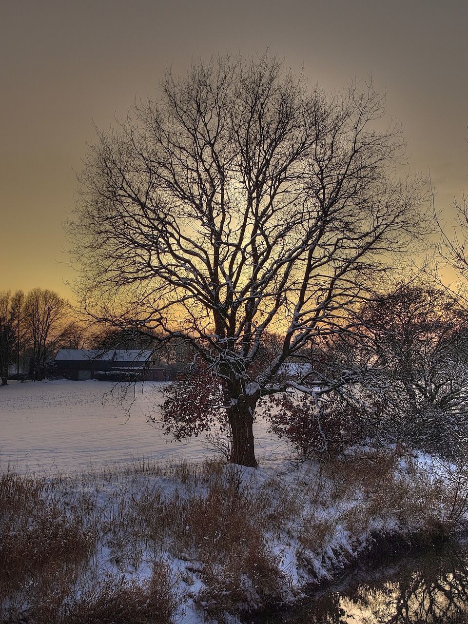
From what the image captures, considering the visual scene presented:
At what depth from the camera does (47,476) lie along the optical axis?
36.8 ft

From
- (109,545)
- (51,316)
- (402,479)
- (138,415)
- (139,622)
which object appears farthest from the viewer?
(51,316)

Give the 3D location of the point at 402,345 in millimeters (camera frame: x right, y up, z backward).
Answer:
(5099, -1008, -13016)

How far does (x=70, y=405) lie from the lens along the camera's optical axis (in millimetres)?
34219

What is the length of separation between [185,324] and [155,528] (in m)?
4.84

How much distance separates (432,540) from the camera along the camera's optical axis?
10.6m

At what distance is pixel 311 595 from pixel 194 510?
2714mm

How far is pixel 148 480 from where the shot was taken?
10.4 m

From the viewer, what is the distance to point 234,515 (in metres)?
8.99

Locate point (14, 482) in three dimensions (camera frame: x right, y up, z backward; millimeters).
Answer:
(-4626, -3607, -9102)

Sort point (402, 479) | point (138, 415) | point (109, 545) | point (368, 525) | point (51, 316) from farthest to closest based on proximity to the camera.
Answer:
1. point (51, 316)
2. point (138, 415)
3. point (402, 479)
4. point (368, 525)
5. point (109, 545)

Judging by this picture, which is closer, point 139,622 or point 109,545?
point 139,622

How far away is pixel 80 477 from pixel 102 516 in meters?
2.71

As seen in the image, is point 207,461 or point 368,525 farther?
point 207,461

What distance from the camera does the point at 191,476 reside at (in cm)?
1109

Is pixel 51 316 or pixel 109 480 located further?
pixel 51 316

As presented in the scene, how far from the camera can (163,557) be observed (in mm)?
7723

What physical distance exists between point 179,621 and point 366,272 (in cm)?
925

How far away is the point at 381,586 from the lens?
870 centimetres

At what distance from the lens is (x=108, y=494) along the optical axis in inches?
375

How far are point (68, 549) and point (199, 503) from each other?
2754 mm

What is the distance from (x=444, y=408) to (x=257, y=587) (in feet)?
26.7

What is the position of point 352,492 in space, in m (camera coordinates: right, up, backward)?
(3.15, -4.79, -11.43)
